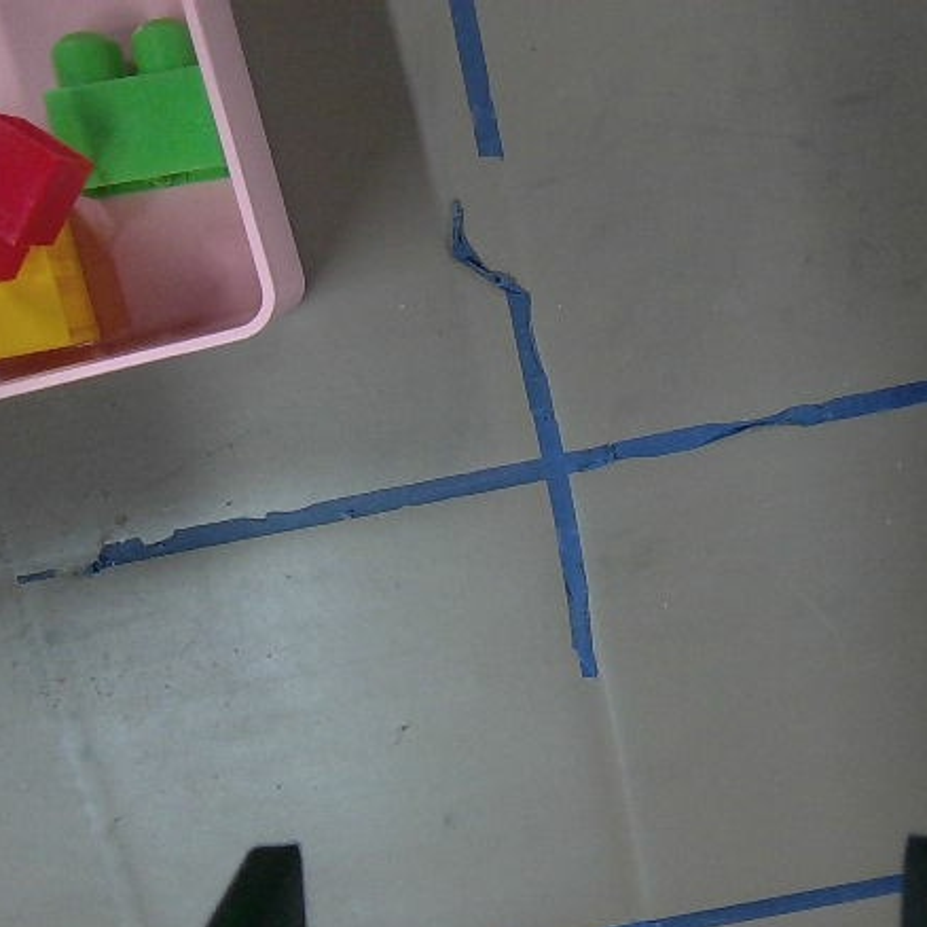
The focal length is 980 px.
Is the separation between the yellow block and the tool tip below 160mm? Return a boolean. -> False
